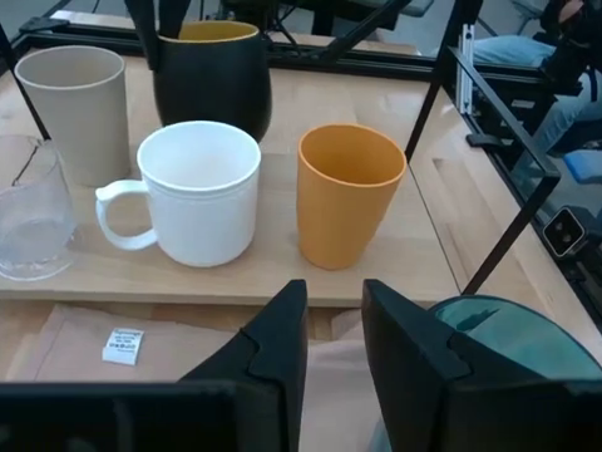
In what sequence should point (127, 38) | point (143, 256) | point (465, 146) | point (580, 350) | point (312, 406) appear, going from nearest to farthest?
1. point (580, 350)
2. point (312, 406)
3. point (143, 256)
4. point (465, 146)
5. point (127, 38)

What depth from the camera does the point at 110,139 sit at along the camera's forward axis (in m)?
0.367

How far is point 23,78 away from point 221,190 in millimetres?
192

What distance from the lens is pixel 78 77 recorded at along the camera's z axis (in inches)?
14.29

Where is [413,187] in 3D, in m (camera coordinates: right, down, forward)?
(0.120, -0.041, 0.437)

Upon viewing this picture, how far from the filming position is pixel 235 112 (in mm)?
338

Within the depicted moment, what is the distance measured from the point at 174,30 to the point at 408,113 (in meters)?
0.446

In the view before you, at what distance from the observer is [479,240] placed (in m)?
0.459

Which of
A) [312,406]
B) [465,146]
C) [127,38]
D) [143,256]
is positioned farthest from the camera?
[127,38]

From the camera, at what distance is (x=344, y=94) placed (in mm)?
696

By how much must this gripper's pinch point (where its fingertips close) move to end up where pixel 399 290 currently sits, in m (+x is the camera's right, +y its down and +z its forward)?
(0.072, 0.034, 0.228)

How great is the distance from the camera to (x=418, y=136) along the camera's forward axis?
472 millimetres

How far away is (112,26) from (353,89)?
475 millimetres

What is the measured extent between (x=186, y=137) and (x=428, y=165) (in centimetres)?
37.0

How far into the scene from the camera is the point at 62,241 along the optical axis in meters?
0.310

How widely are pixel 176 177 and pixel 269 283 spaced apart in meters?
0.109

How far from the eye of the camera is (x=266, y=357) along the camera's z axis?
0.213 ft

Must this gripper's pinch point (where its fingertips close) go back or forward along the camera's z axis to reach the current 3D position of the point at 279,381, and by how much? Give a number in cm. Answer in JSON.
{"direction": "back", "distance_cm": 5.1}

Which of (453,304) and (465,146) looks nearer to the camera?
(453,304)

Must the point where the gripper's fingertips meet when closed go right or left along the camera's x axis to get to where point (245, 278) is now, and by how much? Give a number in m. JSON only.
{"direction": "left", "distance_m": 0.055}

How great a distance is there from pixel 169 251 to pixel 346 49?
22.73 inches

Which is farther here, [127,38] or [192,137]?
[127,38]

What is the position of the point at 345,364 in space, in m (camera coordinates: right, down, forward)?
(0.034, 0.106, 0.310)

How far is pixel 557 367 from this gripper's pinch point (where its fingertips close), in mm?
135

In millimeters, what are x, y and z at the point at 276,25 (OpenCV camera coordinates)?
(-47, -379, 770)

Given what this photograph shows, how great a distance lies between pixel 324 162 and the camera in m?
0.328
